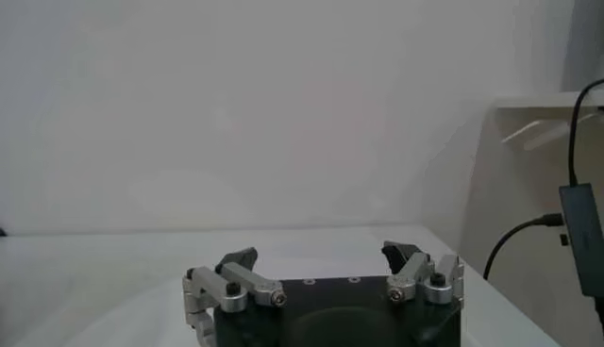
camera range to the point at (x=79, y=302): 33.7 centimetres
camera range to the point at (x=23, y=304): 33.7 centimetres
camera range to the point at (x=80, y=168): 51.5 centimetres
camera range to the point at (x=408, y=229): 53.9 centimetres
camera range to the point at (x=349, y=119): 51.0 centimetres
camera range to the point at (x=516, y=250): 53.7 centimetres
